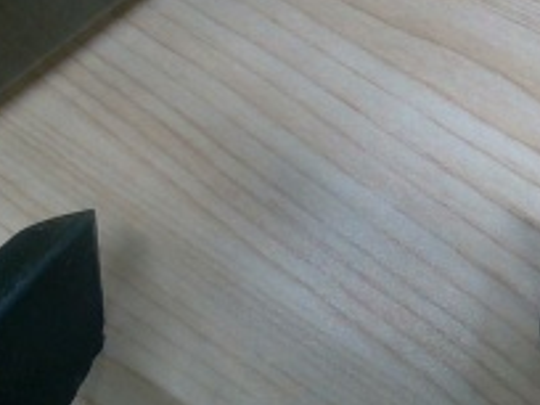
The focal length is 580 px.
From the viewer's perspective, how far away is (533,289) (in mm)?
105

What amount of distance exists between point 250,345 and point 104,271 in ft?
0.105

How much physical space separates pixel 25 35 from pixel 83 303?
0.246 feet

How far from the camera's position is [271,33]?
5.49 inches

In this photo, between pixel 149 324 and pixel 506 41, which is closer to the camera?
pixel 149 324

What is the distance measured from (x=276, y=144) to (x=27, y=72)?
0.205ft

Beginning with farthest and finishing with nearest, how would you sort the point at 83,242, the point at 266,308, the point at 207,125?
the point at 207,125 → the point at 266,308 → the point at 83,242

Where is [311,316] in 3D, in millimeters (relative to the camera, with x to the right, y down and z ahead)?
(7, 21, 104)

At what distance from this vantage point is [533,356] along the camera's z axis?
0.099 metres

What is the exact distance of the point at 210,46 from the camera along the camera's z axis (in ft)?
0.452

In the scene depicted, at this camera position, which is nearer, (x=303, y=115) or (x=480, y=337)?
(x=480, y=337)

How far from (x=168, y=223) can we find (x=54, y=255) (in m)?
0.040

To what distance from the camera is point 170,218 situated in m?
0.115

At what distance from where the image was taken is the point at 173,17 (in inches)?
5.64

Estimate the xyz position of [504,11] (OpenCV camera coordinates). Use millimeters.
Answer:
(57, -46, 141)

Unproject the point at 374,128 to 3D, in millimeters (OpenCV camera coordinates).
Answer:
(22, -16, 124)

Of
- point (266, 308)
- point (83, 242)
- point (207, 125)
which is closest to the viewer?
point (83, 242)

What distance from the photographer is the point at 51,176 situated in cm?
12.1

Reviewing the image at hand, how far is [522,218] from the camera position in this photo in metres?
0.113

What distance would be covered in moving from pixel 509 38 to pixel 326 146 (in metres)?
0.054

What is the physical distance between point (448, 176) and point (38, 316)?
83 mm

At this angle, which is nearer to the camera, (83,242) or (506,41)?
(83,242)

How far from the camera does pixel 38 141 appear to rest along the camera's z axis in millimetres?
126
